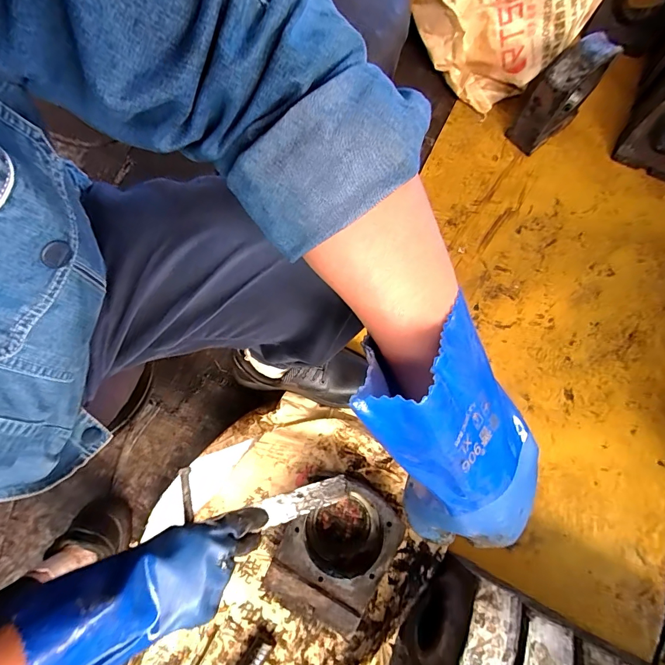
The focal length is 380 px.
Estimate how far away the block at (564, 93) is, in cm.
73.7
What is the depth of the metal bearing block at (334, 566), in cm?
58.1
